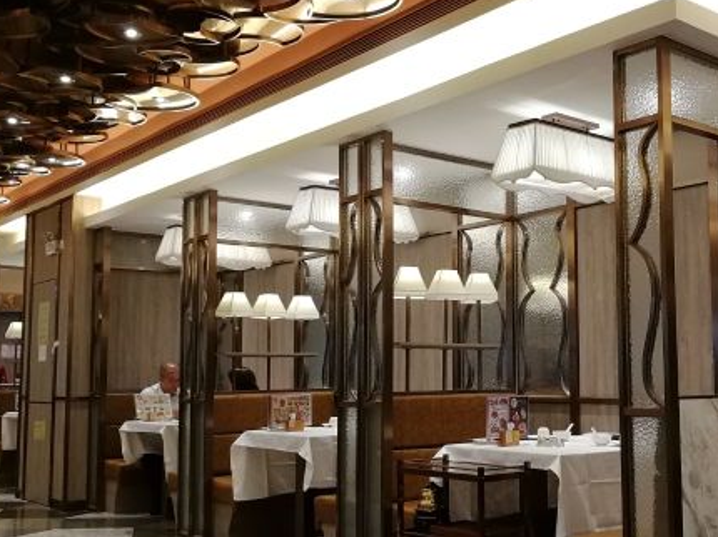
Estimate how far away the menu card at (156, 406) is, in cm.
781.2
